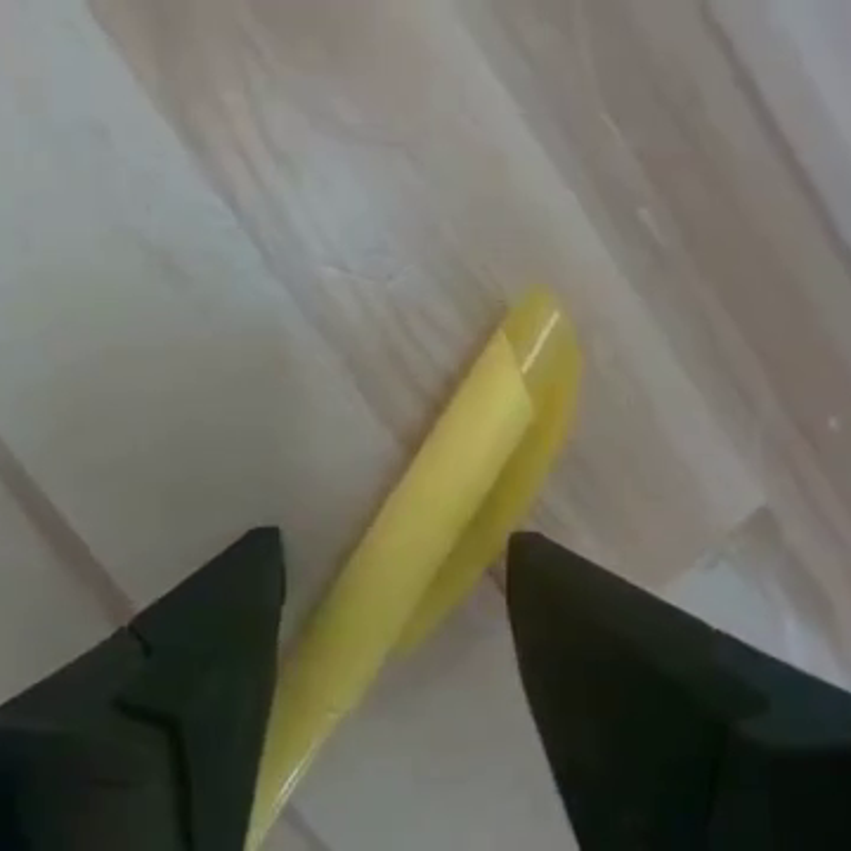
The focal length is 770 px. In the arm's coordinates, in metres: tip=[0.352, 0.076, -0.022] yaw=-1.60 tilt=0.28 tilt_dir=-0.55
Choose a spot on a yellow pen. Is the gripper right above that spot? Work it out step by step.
Yellow pen: at (450, 509)
Going straight down, the gripper lands at: (396, 561)
Gap right in the image ≈ 0.004 m
Gap up in the image ≈ 0.010 m
Image right, in the arm's axes = (cos(yaw), sin(yaw)) = (cos(-1.60), sin(-1.60)) = (-0.029, -1.000)
Image up, in the arm's axes = (-sin(yaw), cos(yaw)) = (1.000, -0.029)
Move = gap right × image right + gap up × image up = 0.004 × (-0.029, -1.000) + 0.010 × (1.000, -0.029) = (0.010, -0.004) m
Goal = tip + move = (0.352, 0.076) + (0.010, -0.004) = (0.362, 0.072) m
Distance to move = √(0.010² + (-0.004)²) = 0.011 m
Lined up (within 0.02 m)? 0.011 < 0.02, so yes
